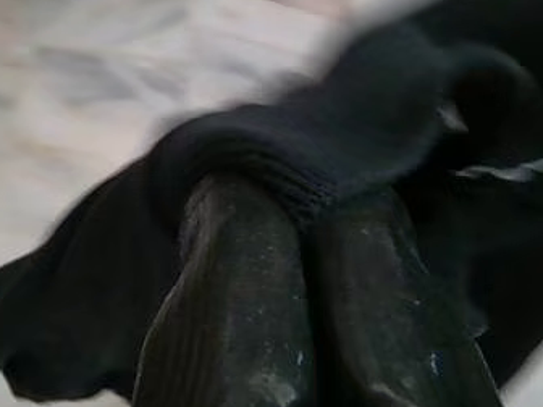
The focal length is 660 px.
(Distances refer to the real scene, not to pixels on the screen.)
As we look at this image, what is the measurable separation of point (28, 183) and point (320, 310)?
937mm

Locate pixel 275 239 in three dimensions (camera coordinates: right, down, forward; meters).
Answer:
(0.000, 0.004, 0.067)

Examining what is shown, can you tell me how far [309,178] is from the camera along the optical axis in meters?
0.074

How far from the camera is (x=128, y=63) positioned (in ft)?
3.534

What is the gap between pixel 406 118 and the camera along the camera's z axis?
94mm

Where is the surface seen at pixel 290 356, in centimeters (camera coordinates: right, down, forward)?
(0.2, 1.3, 5.8)

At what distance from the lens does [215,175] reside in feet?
0.260

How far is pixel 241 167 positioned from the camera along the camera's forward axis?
77 millimetres

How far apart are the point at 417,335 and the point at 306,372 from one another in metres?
0.011

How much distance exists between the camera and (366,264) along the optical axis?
66 millimetres

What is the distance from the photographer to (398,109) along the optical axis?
3.76 inches

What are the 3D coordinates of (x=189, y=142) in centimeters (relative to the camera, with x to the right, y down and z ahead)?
(-1.0, -0.8, 8.4)

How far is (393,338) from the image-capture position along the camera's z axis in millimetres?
60

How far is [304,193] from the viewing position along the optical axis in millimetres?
73
